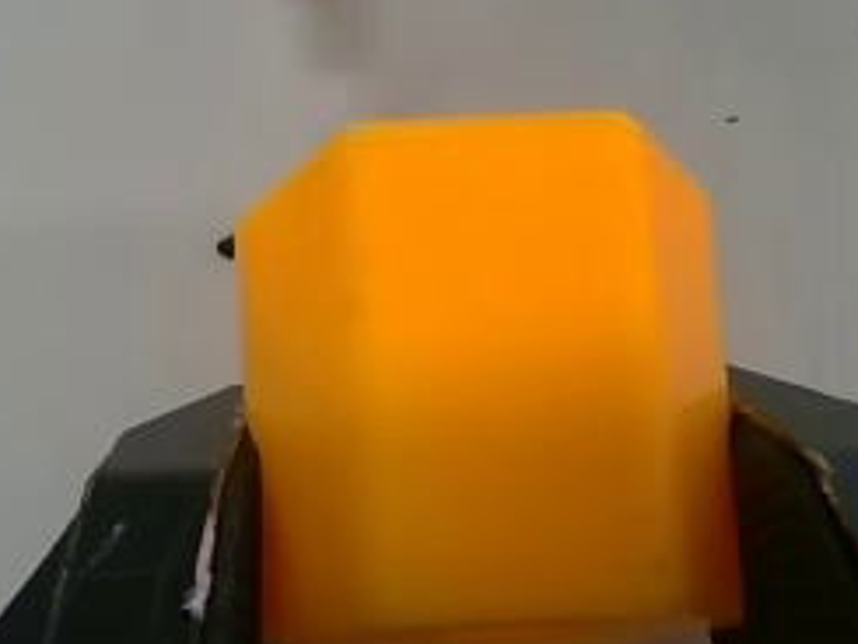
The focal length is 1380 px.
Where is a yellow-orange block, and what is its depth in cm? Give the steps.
Position in the image: (481, 295)
Endpoints: (246, 397), (722, 370)
Apparent span = sqrt((722 - 246)^2 + (397 - 370)^2) = 477 px
True span: about 3.0 cm
Distance from the camera = focal length * true span / apparent span = 1380 * 3.0 / 477 = 8.7 cm
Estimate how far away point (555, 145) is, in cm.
8.4
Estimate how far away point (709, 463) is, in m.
0.08
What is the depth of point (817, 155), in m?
0.11
